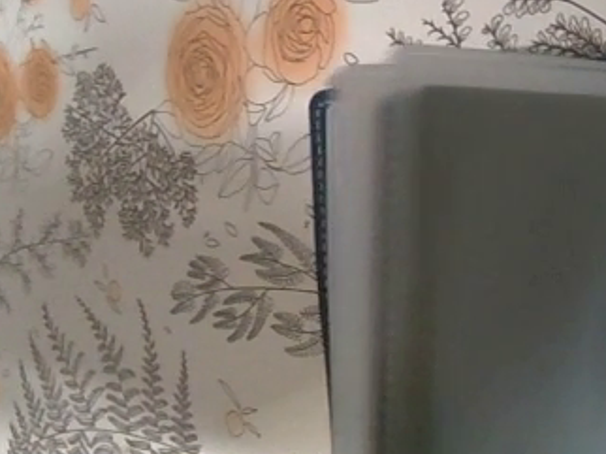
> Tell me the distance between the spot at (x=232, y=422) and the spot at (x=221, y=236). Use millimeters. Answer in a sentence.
The estimated distance from the spot at (x=221, y=236) to the spot at (x=232, y=422) is 56 mm.
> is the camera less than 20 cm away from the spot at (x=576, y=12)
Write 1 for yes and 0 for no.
1
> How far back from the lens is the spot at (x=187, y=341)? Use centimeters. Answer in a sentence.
From the viewpoint of this photo, the spot at (x=187, y=341) is 24.0 cm away.
